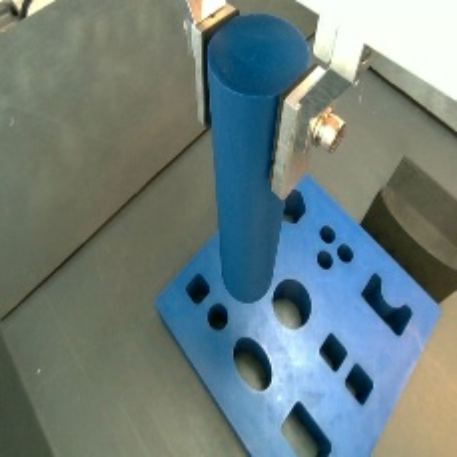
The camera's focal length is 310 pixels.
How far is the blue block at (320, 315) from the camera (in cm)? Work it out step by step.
Physical span ≈ 23.0 cm
Edge pixels: (224, 413), (384, 252)
Span in pixels = √((384 - 224)² + (413 - 252)²) = 227 px
Distance from the camera = focal length × physical span / span in pixels = 310 × 23.0 / 227 = 31.4 cm
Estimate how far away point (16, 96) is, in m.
0.355
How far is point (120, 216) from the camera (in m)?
0.451
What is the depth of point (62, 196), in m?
0.402
